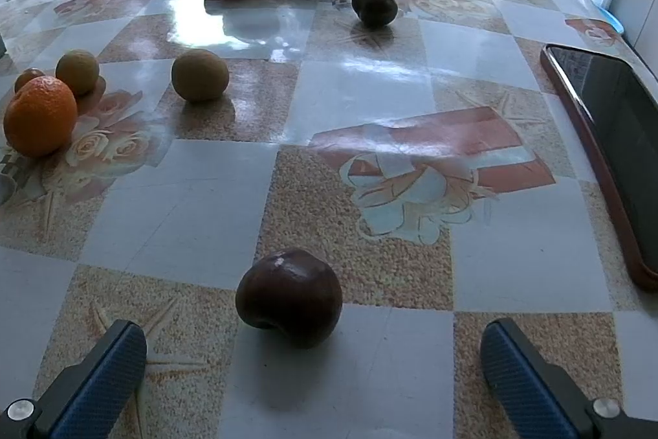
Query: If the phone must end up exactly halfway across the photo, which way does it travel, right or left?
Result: left
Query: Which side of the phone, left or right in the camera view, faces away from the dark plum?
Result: right
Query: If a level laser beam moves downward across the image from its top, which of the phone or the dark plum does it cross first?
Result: the phone
